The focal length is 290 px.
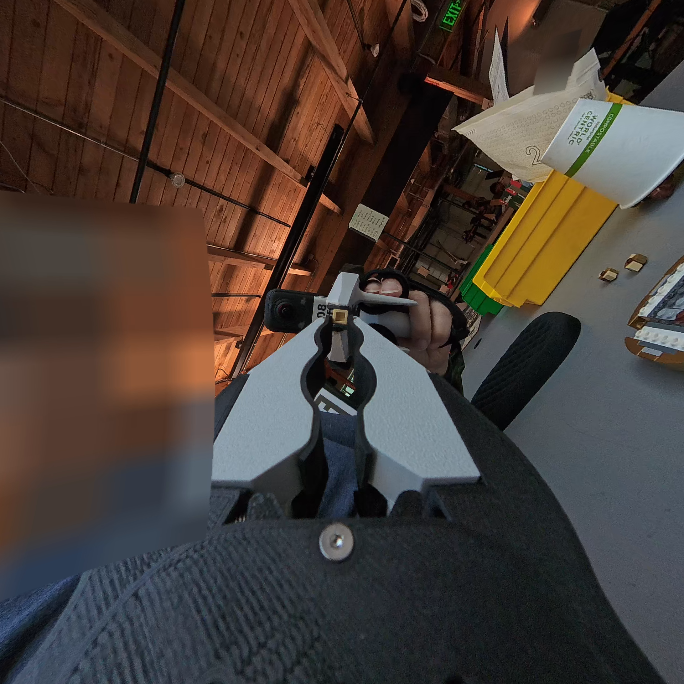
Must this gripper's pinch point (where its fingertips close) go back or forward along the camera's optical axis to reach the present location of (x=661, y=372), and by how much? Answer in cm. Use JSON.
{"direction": "forward", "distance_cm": 2.6}

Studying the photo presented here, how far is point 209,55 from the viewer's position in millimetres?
2373

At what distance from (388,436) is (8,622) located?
0.29m

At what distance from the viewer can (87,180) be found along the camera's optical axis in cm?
213.8

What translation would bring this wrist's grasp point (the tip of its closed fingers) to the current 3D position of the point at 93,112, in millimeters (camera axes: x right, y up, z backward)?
(-1705, 1564, -1818)

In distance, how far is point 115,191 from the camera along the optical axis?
232.5cm

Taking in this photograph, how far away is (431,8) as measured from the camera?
432.3 centimetres

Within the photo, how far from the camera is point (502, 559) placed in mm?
48

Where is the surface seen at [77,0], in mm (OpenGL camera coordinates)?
(-1362, 1763, -1480)

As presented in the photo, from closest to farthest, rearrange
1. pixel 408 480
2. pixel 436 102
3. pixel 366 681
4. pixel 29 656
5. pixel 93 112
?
pixel 366 681
pixel 408 480
pixel 29 656
pixel 93 112
pixel 436 102

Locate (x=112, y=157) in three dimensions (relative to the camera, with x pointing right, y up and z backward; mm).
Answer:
(-1762, 1412, -2203)

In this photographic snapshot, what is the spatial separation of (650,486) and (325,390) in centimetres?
89.1

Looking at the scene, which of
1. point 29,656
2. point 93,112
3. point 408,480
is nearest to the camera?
point 408,480

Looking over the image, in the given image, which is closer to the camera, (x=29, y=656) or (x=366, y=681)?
(x=366, y=681)

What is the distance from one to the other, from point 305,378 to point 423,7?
5674 mm

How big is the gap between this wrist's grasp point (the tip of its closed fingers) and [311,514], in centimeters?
20.8

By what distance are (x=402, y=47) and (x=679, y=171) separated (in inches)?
228.75

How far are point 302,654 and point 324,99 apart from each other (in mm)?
4924

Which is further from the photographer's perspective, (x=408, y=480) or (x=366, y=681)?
(x=408, y=480)

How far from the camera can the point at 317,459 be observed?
0.08 m

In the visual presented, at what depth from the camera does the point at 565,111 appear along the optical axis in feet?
1.35

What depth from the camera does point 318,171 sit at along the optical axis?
3.89 metres

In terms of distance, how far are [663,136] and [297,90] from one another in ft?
13.64

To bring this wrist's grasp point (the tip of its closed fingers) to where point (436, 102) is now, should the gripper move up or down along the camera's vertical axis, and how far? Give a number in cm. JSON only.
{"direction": "up", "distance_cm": 381.3}

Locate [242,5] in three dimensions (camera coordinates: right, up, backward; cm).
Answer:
(-82.6, 278.9, -238.1)

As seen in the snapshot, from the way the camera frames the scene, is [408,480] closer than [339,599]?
No

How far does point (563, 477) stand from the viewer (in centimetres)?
20.4
